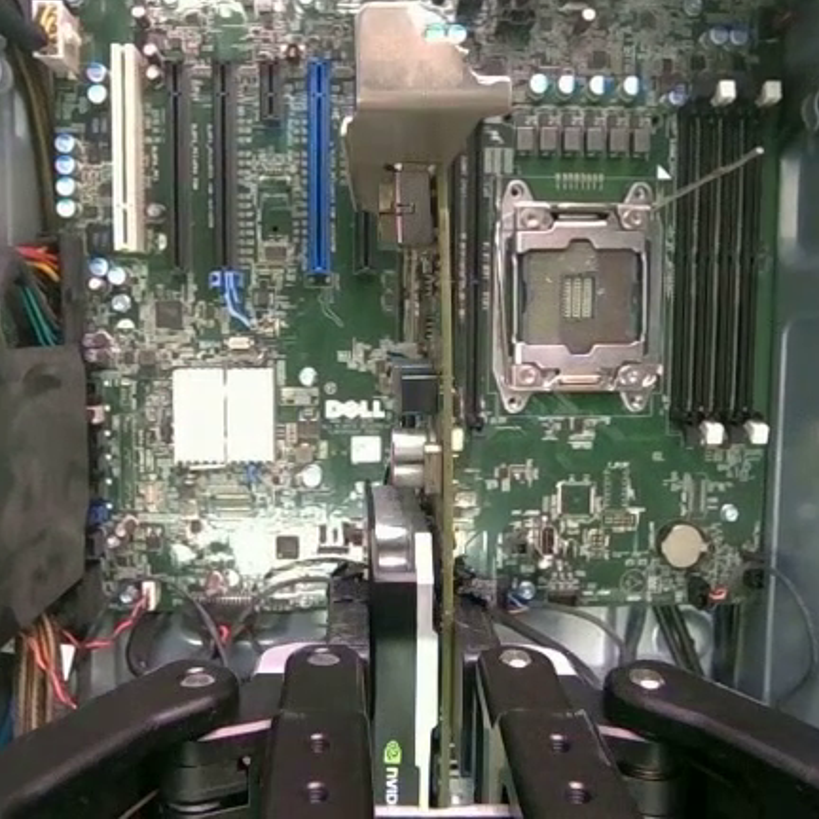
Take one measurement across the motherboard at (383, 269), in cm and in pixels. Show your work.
True span ≈ 30.5 cm
Edges: (87, 273), (771, 266)
Apparent span = sqrt((771 - 87)^2 + (273 - 266)^2) = 684 px
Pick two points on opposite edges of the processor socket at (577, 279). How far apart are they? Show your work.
True span ≈ 8.3 cm
Edges: (576, 390), (579, 203)
Apparent span = sqrt((579 - 576)^2 + (390 - 203)^2) = 187 px
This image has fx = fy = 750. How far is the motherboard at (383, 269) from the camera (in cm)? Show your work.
Depth = focal length * true span / apparent span = 750 * 30.5 / 684 = 33.4 cm
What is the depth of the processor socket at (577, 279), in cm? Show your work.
Depth = focal length * true span / apparent span = 750 * 8.3 / 187 = 33.3 cm
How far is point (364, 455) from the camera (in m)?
0.338
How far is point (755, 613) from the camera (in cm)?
35.0
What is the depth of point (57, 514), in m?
0.284
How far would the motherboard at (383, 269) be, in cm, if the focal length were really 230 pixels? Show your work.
Depth = focal length * true span / apparent span = 230 * 30.5 / 684 = 10.3 cm
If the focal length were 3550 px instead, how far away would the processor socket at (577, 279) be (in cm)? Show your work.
Depth = focal length * true span / apparent span = 3550 * 8.3 / 187 = 157.6 cm
